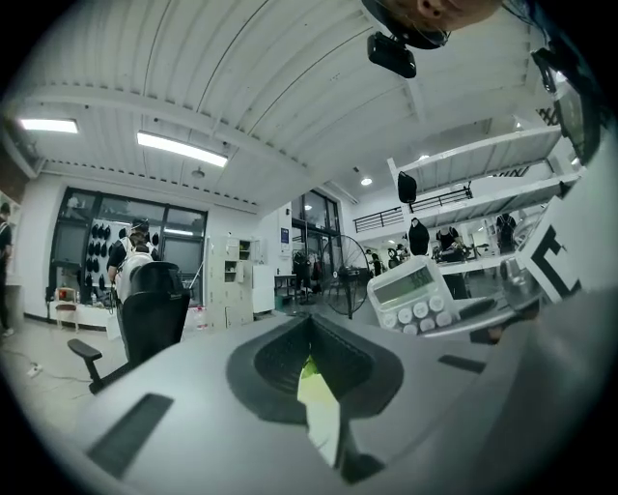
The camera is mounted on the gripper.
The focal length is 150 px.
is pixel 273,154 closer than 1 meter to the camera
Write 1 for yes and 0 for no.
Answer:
0
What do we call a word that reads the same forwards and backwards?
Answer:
It is called a palindrome.
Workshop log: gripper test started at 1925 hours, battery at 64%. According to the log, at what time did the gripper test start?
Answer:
1925 hours
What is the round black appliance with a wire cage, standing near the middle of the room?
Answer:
A fan
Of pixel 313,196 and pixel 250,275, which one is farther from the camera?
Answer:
pixel 313,196
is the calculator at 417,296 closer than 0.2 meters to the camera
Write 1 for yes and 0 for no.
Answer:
1
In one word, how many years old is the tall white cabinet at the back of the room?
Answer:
Unknown
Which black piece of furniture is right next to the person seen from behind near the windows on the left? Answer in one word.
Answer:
Chair
